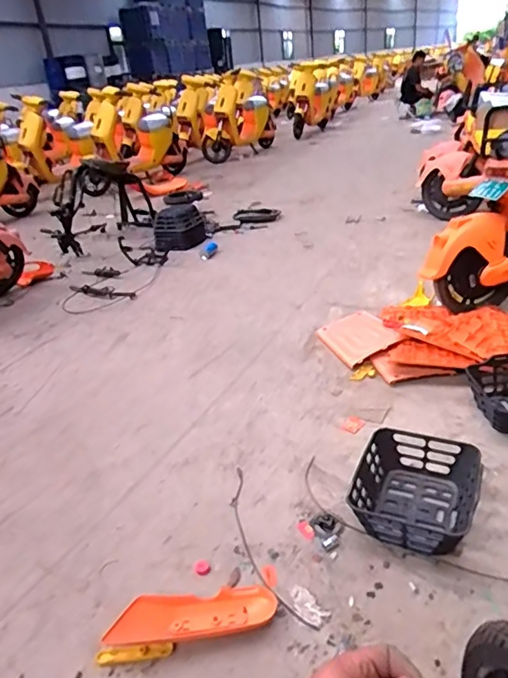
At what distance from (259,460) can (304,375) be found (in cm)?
53.6

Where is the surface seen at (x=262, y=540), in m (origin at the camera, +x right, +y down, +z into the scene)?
(0.022, 0.512, 1.315)

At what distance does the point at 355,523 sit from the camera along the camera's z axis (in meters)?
1.352

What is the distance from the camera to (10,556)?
134.1 cm

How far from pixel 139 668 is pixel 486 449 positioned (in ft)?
3.720

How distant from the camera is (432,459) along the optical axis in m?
1.472

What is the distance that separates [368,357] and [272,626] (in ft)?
3.953

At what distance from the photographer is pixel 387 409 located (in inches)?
70.90

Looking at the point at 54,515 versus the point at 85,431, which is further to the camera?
the point at 85,431

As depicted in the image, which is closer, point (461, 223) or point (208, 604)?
point (208, 604)

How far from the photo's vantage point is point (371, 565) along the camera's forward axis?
122.3 cm

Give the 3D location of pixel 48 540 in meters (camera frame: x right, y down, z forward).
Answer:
(-0.545, 0.534, 1.376)

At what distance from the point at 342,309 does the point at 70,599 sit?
1844 mm

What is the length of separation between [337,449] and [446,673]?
706mm

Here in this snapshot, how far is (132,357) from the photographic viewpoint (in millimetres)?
2298

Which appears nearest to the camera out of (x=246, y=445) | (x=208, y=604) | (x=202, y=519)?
(x=208, y=604)

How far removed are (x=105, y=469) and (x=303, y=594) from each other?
2.436 feet

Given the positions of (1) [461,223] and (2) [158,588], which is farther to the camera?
(1) [461,223]

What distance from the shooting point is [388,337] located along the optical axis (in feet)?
7.053

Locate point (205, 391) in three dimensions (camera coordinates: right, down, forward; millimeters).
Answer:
(-190, 204, 2025)

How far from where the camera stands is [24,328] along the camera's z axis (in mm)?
2660

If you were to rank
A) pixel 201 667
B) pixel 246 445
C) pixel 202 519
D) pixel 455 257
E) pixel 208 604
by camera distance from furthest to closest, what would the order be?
pixel 455 257 → pixel 246 445 → pixel 202 519 → pixel 208 604 → pixel 201 667

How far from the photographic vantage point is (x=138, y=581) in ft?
4.032
